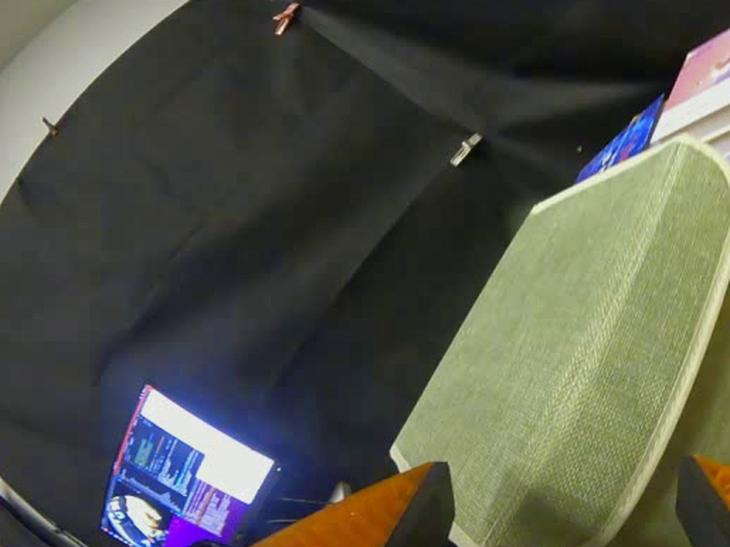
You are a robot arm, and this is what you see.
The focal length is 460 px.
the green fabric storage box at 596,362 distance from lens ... 16.3 cm
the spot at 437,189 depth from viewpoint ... 111.3 cm
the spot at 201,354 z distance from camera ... 104.5 cm
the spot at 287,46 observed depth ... 116.0 cm
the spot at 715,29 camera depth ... 49.6 cm
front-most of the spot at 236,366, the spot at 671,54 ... the spot at 671,54
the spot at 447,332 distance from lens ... 106.3 cm
